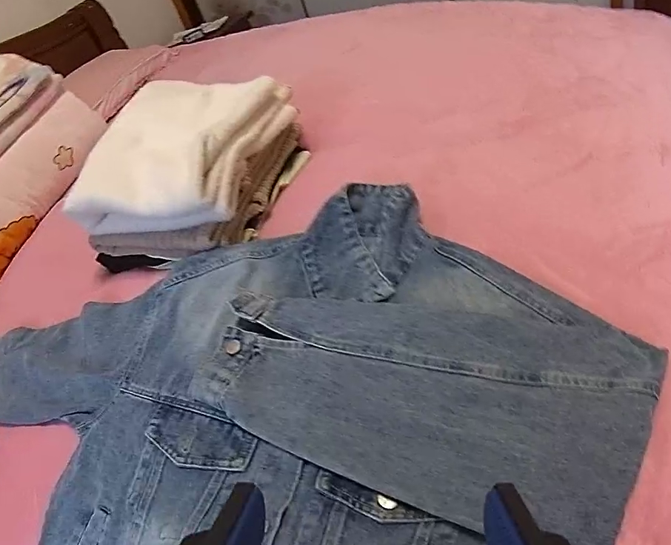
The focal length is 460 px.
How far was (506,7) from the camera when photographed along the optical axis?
1055 millimetres

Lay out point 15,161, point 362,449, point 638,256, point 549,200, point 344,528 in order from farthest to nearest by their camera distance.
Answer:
point 15,161 > point 549,200 > point 638,256 > point 362,449 > point 344,528

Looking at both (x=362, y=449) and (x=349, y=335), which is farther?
(x=349, y=335)

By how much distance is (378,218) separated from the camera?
511mm

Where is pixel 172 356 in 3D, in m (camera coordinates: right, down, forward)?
(-0.178, 0.085, 0.467)

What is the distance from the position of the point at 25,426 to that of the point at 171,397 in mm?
268

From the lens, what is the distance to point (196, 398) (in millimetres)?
413

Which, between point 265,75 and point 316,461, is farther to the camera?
point 265,75

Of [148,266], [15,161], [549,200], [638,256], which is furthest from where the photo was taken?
[15,161]

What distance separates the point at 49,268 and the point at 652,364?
0.914 metres

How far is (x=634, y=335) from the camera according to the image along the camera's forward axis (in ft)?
1.113

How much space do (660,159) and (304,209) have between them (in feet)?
1.603

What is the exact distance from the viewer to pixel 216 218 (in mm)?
534

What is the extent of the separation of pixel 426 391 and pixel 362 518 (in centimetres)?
11.8

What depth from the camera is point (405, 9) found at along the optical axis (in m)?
1.164

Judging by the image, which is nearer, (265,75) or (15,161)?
(15,161)

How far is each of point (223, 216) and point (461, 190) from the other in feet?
0.938

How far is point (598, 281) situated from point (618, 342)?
78 millimetres

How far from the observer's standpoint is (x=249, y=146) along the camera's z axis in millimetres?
568

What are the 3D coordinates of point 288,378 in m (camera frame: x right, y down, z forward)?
(-0.044, 0.096, 0.406)

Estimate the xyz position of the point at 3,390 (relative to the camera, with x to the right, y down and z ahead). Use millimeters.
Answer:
(-507, 142, 534)

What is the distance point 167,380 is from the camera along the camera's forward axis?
44.7 cm

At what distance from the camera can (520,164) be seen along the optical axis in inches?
21.37
